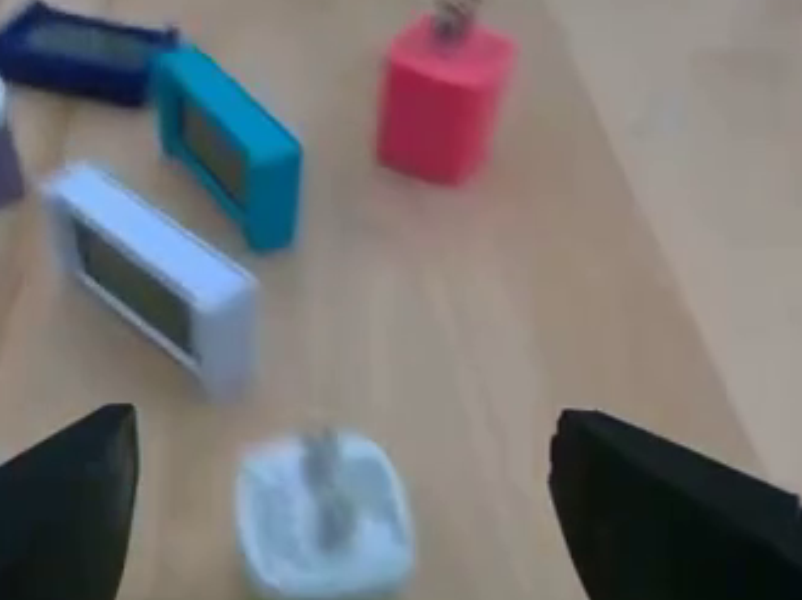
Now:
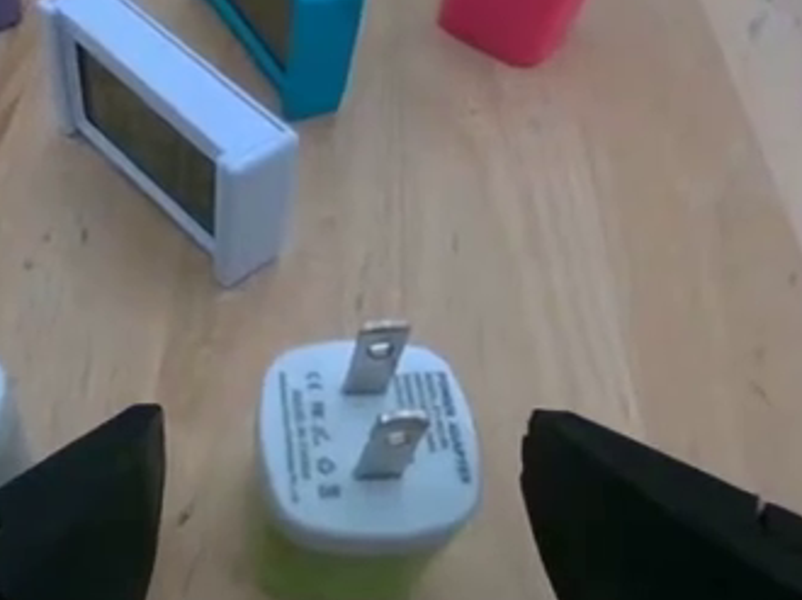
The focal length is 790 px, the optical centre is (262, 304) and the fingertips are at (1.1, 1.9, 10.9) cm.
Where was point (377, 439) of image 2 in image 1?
[330, 513]
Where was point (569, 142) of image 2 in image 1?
[492, 250]
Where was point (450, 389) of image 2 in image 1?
[385, 470]
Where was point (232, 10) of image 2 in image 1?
[199, 165]
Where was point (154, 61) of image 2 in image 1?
[134, 228]
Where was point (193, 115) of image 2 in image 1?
[169, 269]
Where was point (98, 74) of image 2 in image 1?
[91, 239]
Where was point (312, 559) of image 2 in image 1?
out of view
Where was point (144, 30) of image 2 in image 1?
[124, 202]
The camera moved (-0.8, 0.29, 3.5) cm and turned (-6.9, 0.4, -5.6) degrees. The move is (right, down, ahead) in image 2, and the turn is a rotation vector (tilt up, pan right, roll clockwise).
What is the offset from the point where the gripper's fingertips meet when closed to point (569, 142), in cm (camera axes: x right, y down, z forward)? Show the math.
In image 1: (492, 250)
Lens distortion: small
With the camera's turn undone = (492, 250) rotated by (6.9, -0.4, 5.6) degrees = (498, 176)
Parallax in x = 498 − 569 = -71 px
Pixels from centre = 498 − 262 = 236 px
Depth = (focal length × move right − pixels from centre × move ahead) ÷ parallax = (790 × (-0.8) − 236 × 3.5) ÷ (-71) = (-632 − 826) ÷ (-71) = -1458 ÷ (-71) = 20.5 cm
Right of the camera = (x − centre x) × depth ÷ focal length = (569 − 262) × 20.5 ÷ 790 = 8.0 cm
Down from the camera = (y − centre y) × depth ÷ focal length = (142 − 304) × 20.5 ÷ 790 = -4.2 cm
From the fingertips = (right, down, depth) − fingertips = (8.0, -4.2, 20.5) − (1.1, 1.9, 10.9) = (6.9, -6.1, 9.6) cm
Would the fingertips close on that exact spot? no
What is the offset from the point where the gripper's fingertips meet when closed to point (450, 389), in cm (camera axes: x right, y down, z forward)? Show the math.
In image 1: (385, 470)
Lens distortion: small
With the camera's turn undone = (385, 470) rotated by (6.9, -0.4, 5.6) degrees = (365, 383)
Parallax in x = 365 − 450 = -85 px
Pixels from centre = 365 − 262 = 103 px
Depth = (focal length × move right − pixels from centre × move ahead) ÷ parallax = (790 × (-0.8) − 103 × 3.5) ÷ (-85) = (-632 − 360.5) ÷ (-85) = -992.5 ÷ (-85) = 11.7 cm
Right of the camera = (x − centre x) × depth ÷ focal length = (450 − 262) × 11.7 ÷ 790 = 2.8 cm
Down from the camera = (y − centre y) × depth ÷ focal length = (389 − 304) × 11.7 ÷ 790 = 1.3 cm
From the fingertips = (right, down, depth) − fingertips = (2.8, 1.3, 11.7) − (1.1, 1.9, 10.9) = (1.7, -0.6, 0.8) cm
Would the fingertips close on that exact spot? maybe
